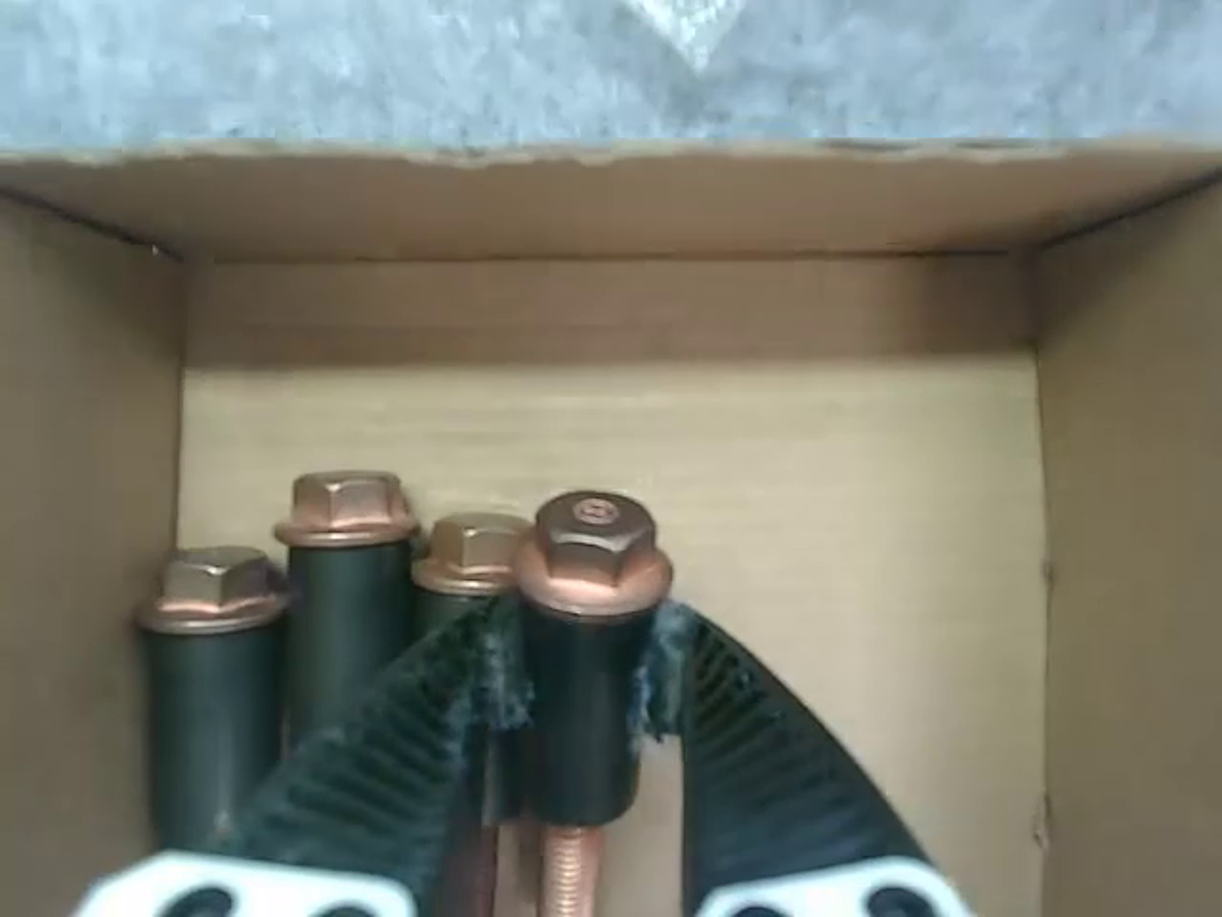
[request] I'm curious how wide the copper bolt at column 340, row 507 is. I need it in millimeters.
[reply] about 11 millimetres
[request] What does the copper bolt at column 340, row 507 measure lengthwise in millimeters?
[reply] about 17 millimetres
